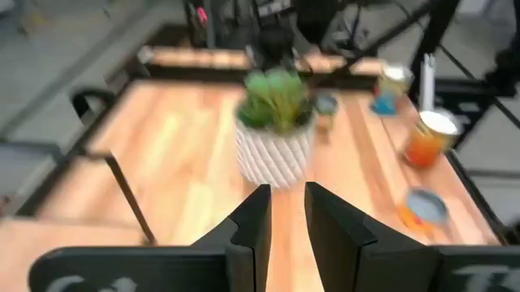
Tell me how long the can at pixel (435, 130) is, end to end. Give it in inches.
4.5 inches
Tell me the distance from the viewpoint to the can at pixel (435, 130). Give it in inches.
17.2 inches
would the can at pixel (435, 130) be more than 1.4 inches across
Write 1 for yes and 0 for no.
1
